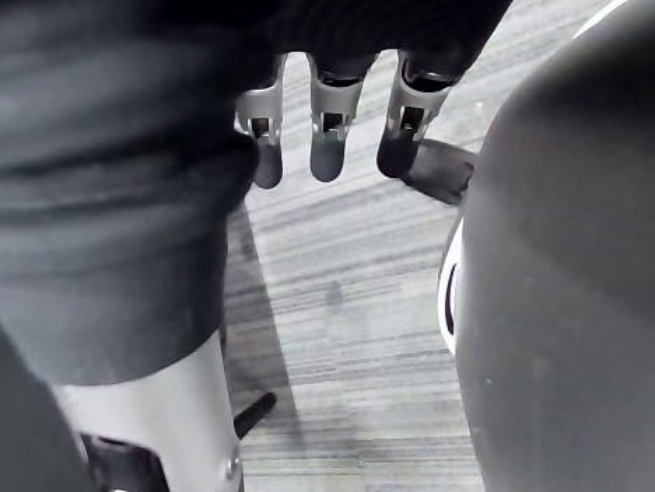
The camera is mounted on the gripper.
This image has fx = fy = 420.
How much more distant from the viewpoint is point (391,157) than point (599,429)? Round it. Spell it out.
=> three inches
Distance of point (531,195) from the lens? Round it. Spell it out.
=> five inches
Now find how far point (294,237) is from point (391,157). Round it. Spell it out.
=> nineteen inches
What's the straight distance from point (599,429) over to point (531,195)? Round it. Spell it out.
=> three inches
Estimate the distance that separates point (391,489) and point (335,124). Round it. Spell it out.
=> twenty-four inches
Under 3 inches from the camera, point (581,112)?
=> no
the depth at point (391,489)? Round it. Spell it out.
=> twenty-five inches
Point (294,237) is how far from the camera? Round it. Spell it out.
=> twenty-five inches
